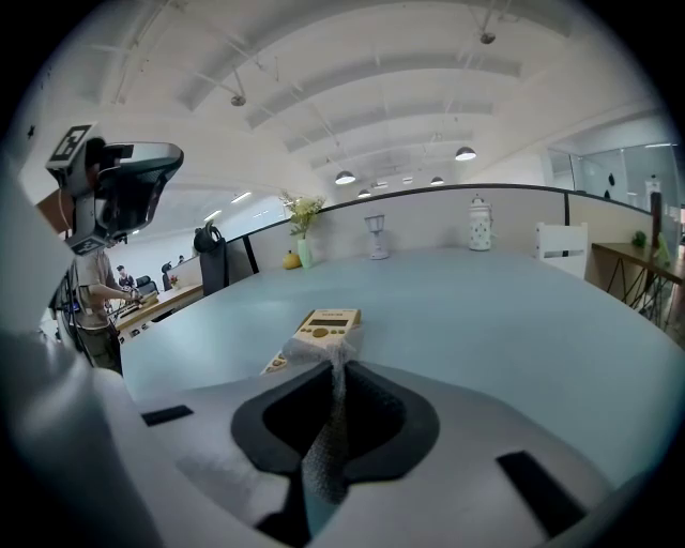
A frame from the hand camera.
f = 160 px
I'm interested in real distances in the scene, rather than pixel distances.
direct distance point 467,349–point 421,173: 629 centimeters
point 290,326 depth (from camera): 26 centimeters
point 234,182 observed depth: 240 centimeters
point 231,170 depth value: 230 centimeters
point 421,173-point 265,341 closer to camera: Point 265,341
